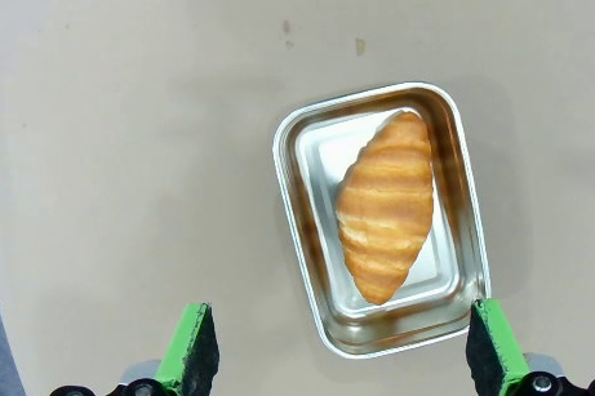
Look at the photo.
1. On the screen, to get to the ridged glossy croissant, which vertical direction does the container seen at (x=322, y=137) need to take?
Down.
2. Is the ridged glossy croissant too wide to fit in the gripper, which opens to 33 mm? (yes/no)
Yes.
